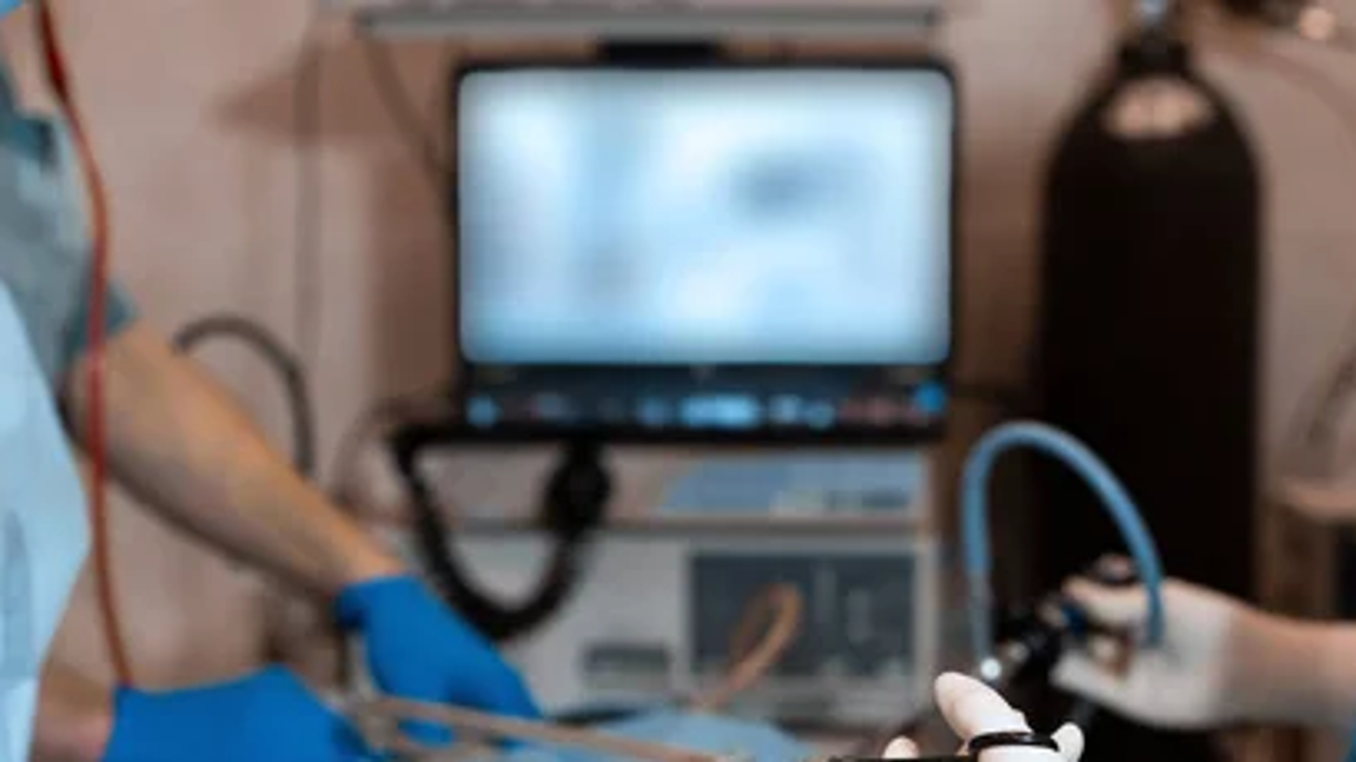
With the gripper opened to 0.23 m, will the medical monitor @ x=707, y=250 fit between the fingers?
No.
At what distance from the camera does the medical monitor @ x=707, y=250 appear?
2.23 m.
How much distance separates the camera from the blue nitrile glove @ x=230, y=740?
1.78 m.
